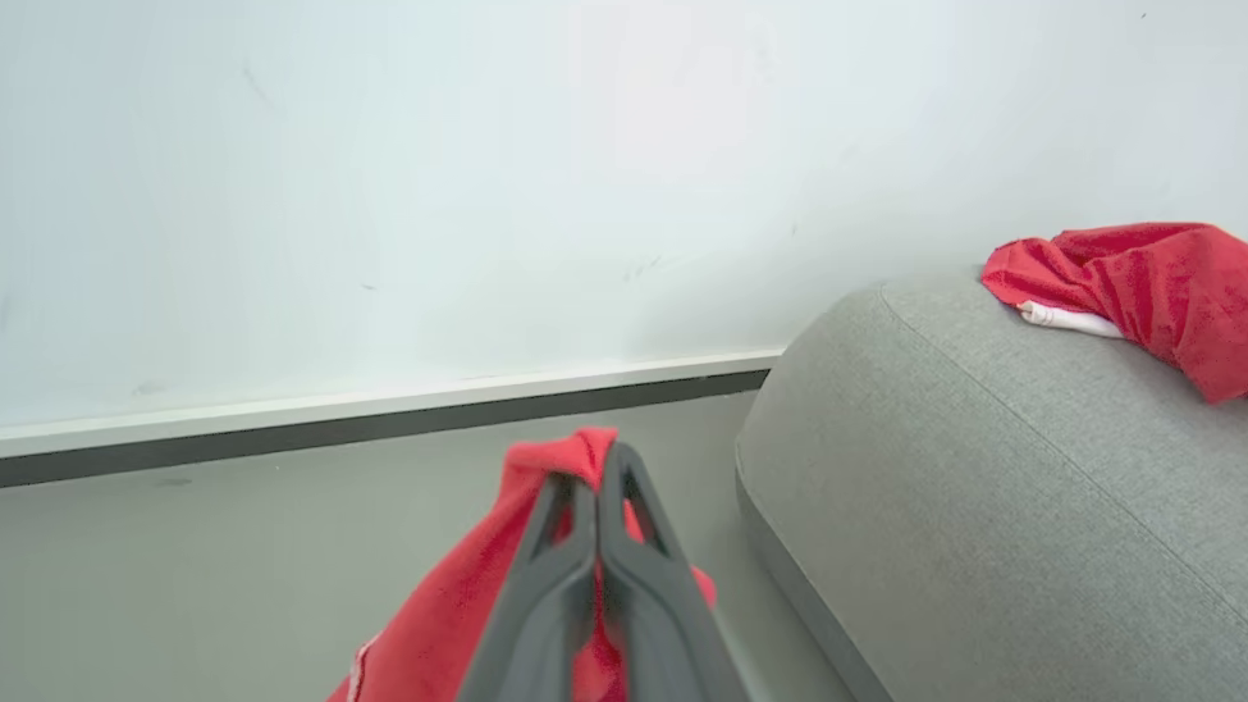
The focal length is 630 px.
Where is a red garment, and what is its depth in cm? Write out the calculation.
Position in the image: (1180, 283)
Edges: (1157, 355), (1218, 228)
Size in pixels = √((1218 − 1157)² + (355 − 228)²) = 141 px
Physical size ≈ 9.0 cm
Depth = focal length × physical size ÷ size in pixels = 630 × 9.0 ÷ 141 = 40.2 cm
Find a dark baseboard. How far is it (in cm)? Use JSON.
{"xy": [464, 414], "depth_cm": 74.5}
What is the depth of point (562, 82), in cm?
53.2
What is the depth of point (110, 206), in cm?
46.7
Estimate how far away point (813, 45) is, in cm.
59.2
